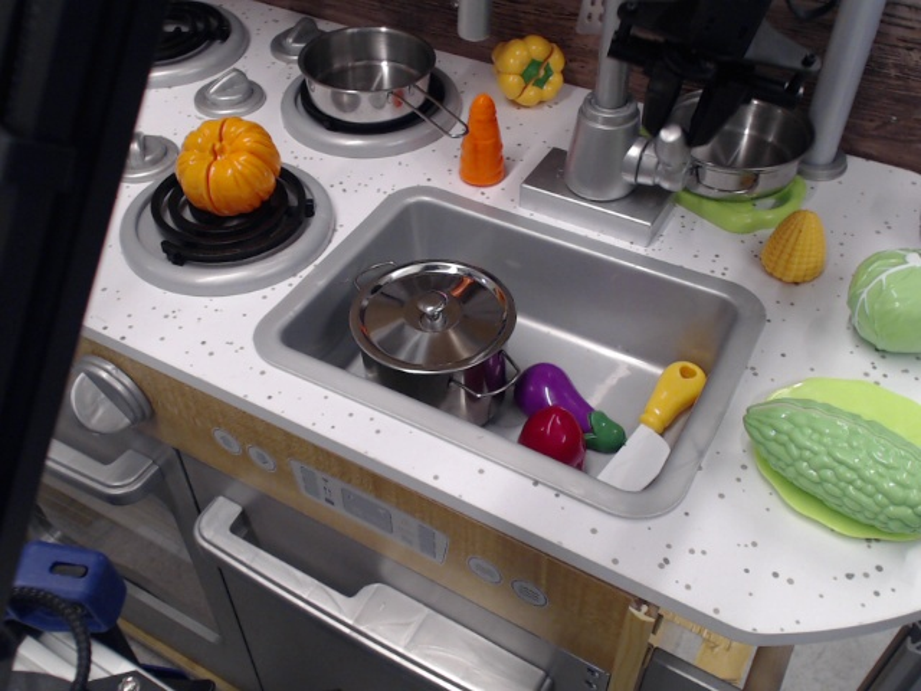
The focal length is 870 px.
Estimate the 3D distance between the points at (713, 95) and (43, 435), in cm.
40.2
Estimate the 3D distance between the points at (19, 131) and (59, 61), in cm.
1.4
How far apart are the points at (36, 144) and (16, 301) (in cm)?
3.0
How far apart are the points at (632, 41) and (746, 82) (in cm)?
6.2
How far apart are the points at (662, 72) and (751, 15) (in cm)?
5.3
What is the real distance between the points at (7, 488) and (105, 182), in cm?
6.6
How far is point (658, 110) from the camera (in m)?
0.47
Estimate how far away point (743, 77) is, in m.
0.45
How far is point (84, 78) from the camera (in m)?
0.15
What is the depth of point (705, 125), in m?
0.47
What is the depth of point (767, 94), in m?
0.46
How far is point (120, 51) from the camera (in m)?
0.15
